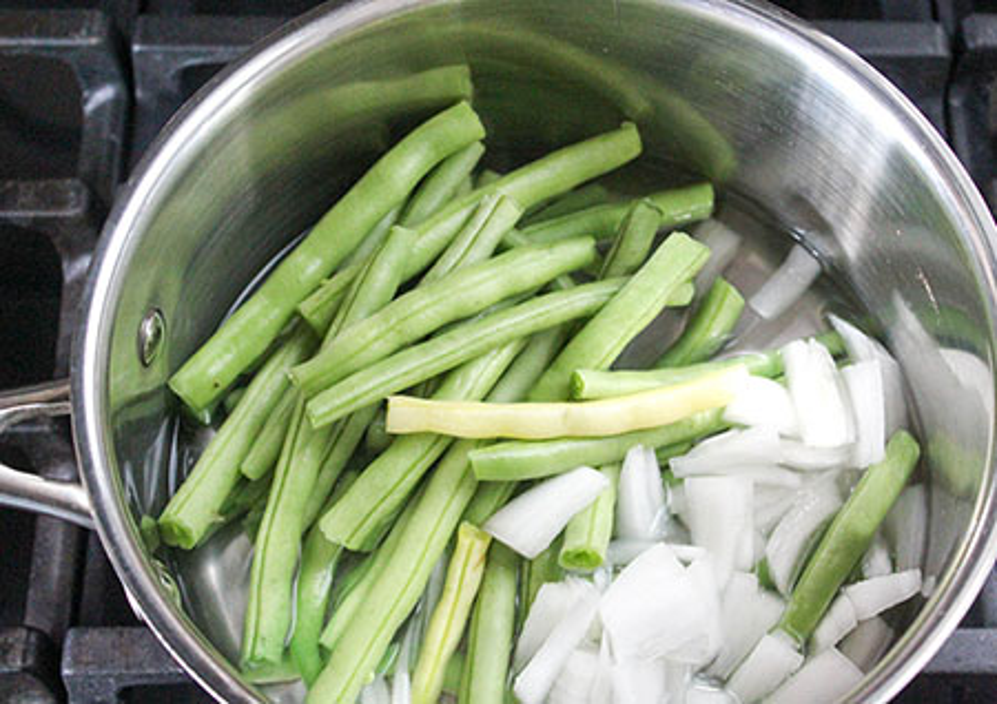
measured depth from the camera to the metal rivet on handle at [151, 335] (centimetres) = 40.6
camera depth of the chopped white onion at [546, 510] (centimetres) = 39.6
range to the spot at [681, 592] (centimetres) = 39.4
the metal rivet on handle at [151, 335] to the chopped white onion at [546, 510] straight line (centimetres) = 8.9
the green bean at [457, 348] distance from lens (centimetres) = 40.1
